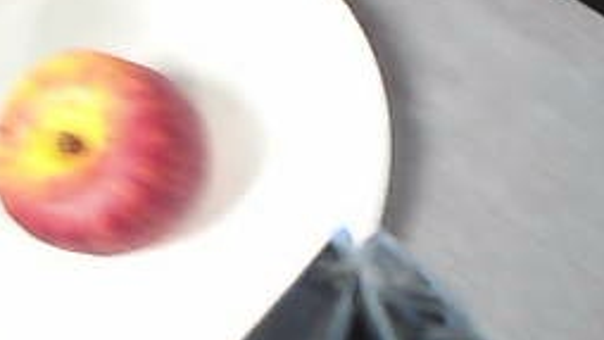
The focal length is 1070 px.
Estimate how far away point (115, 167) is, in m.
0.34
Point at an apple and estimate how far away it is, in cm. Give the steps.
Position in the image: (98, 150)
Opposite edges: (64, 248), (131, 63)
Size in the image = √((131 − 64)² + (248 − 63)²) = 197 px
Physical size ≈ 6.3 cm
Distance = focal length × physical size / size in the image = 1070 × 6.3 / 197 = 34.2 cm
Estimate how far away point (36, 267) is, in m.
0.39
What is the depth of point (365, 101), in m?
0.39
